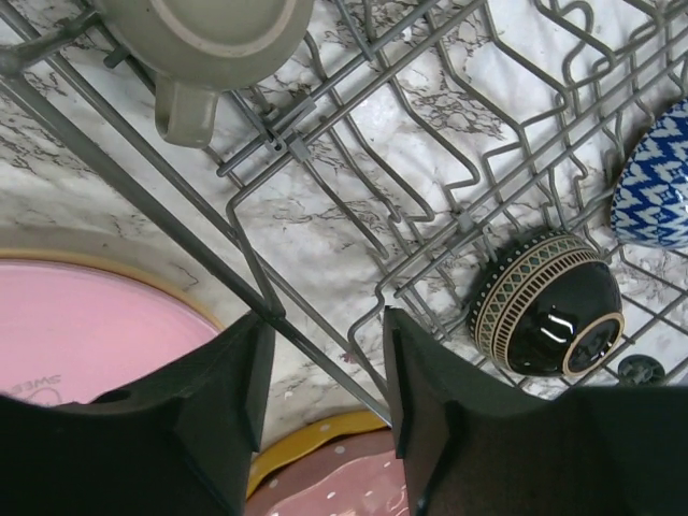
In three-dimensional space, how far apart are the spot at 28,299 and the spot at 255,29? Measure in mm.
143
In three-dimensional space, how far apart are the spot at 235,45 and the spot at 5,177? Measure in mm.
114
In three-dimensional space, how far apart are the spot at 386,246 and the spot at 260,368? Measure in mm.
142
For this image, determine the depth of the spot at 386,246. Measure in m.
0.254
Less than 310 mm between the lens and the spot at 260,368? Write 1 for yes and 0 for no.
1
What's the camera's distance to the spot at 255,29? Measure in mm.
115
